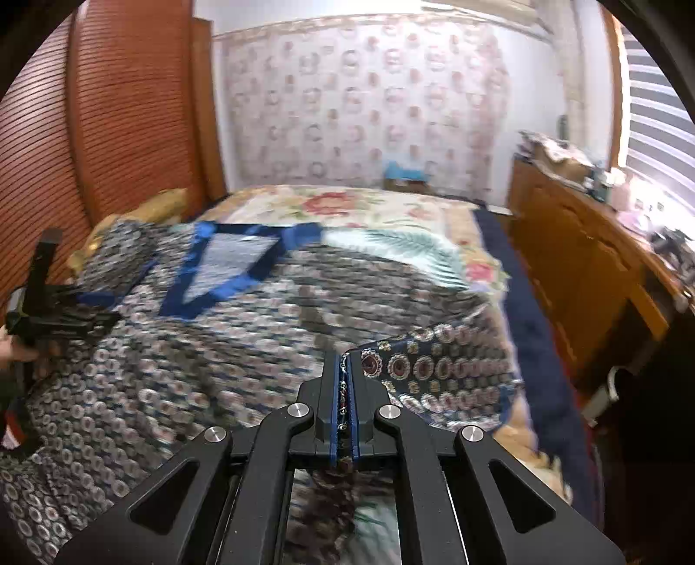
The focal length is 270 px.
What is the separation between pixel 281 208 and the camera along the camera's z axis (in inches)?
49.63

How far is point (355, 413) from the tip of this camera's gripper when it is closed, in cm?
5.4

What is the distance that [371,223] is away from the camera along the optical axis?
3.578ft

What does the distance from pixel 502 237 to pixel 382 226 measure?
0.536 meters

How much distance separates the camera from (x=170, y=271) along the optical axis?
1.094 feet

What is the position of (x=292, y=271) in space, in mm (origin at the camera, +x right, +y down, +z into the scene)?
(-54, -18, 298)

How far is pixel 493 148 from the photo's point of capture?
1617mm

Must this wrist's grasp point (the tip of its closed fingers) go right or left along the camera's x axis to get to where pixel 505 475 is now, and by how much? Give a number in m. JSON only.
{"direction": "right", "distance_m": 0.041}

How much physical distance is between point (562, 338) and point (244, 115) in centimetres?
272.6

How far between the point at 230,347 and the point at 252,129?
7.543ft

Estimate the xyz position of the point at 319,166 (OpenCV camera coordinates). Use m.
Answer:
(-0.180, -0.996, 2.038)

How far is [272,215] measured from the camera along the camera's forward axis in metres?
1.201

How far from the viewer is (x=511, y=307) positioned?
64.6 cm

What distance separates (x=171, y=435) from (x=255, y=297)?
17.4 cm

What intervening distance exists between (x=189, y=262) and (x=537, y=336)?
30.65 inches

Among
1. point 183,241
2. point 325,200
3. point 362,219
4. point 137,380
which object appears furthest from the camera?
point 325,200

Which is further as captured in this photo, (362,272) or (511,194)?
(511,194)

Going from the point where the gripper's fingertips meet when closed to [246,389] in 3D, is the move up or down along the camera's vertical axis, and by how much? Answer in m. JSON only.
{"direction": "down", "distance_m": 0.039}

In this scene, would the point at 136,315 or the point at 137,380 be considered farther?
the point at 136,315

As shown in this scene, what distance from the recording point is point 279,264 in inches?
12.26

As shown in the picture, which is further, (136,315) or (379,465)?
(136,315)

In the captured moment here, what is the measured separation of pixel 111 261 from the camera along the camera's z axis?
0.334 metres

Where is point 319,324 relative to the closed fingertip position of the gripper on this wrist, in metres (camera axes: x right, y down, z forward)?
(-0.021, -0.004, 0.114)

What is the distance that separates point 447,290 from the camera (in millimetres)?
284

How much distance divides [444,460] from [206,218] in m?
1.316

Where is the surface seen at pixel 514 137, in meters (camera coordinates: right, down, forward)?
(1.344, -1.173, 1.511)

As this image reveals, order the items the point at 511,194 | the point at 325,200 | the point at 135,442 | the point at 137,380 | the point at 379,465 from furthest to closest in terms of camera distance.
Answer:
the point at 511,194 > the point at 325,200 > the point at 137,380 > the point at 135,442 > the point at 379,465
